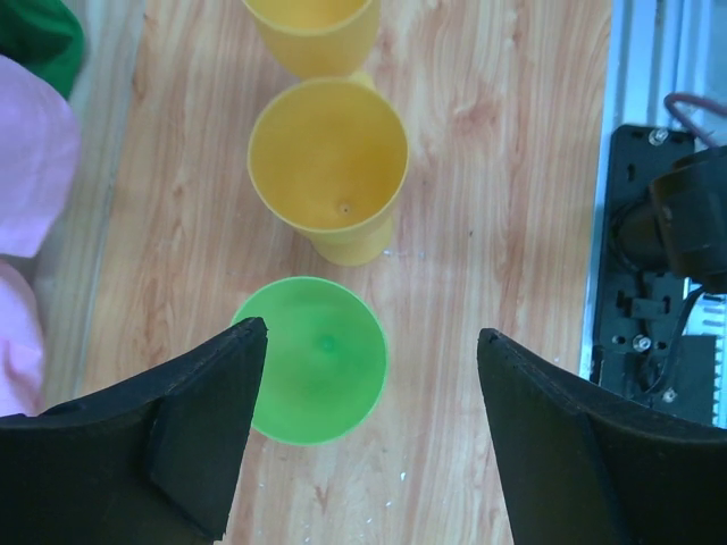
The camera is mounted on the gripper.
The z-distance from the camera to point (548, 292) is 38.6 centimetres.
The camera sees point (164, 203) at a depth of 39.5 centimetres.
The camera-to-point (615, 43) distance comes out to 40.3 centimetres.
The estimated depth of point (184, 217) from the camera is 39.4 centimetres.
